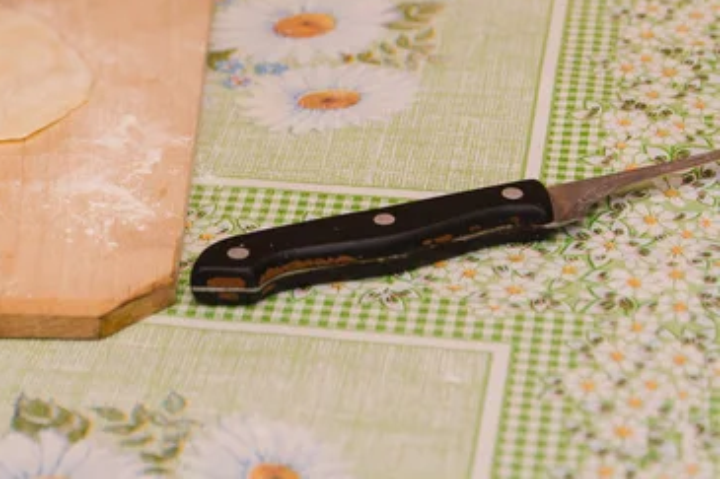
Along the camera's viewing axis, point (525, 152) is 77.0 cm out.
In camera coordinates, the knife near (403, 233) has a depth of 71.4 cm.
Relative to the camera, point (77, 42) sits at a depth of 82.9 cm.
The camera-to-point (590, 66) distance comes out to 81.1 cm.
